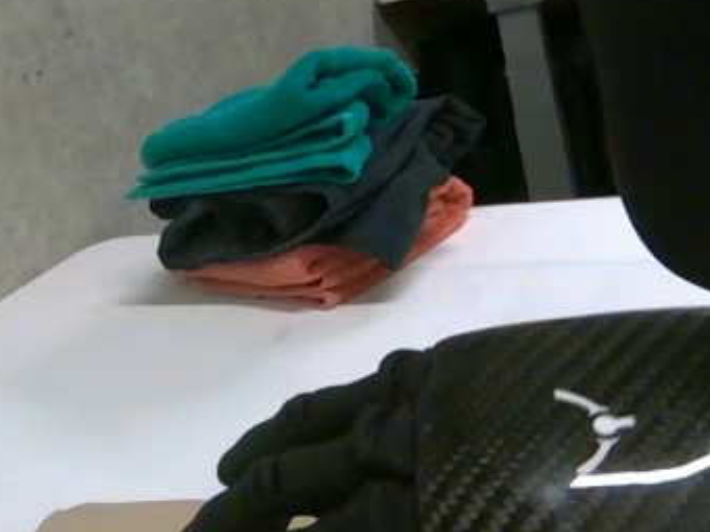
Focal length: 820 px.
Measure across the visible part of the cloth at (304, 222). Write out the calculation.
Actual span ≈ 22.8 cm
Edge pixels: (181, 269), (449, 168)
Span in pixels = √((449 - 181)² + (269 - 168)²) = 286 px
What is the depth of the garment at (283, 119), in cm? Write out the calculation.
Actual span ≈ 19.1 cm
Edge pixels: (158, 130), (403, 109)
Span in pixels = √((403 - 158)² + (130 - 109)²) = 246 px
Depth = focal length × actual span / span in pixels = 820 × 19.1 / 246 = 63.7 cm
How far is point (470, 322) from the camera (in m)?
0.532
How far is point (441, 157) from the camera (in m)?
0.644
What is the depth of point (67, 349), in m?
0.672
